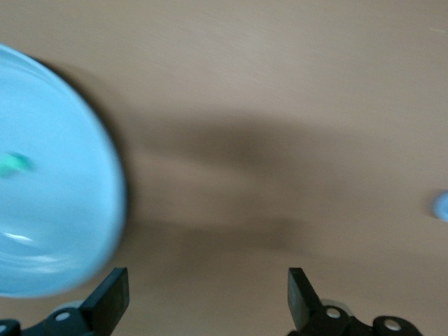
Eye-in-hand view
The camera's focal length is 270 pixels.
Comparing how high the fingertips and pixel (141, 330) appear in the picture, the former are higher.
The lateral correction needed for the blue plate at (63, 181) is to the left.
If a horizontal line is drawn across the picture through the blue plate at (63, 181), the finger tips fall below it.
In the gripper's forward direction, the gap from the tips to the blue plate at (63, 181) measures 6 cm.
